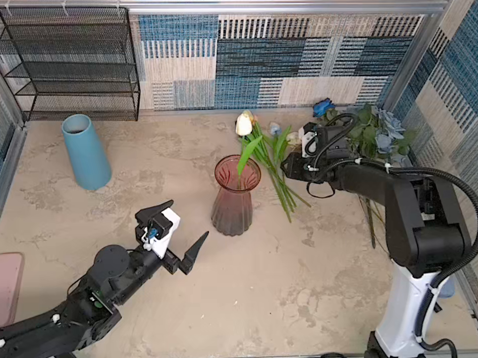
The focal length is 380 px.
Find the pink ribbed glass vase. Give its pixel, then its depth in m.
(231, 216), 1.017 m
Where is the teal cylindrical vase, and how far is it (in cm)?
(89, 164), 97.4 cm
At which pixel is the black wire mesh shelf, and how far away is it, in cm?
(57, 64), 112.9 cm
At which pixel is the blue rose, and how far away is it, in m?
(319, 109), 1.190 m
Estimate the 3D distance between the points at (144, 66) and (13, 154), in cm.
49.2
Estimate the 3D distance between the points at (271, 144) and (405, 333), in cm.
59.5
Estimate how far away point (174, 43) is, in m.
1.09
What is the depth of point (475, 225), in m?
0.91
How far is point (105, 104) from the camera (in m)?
1.24
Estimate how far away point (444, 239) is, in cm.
54.4
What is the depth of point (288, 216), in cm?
99.7
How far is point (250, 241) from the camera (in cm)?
95.5
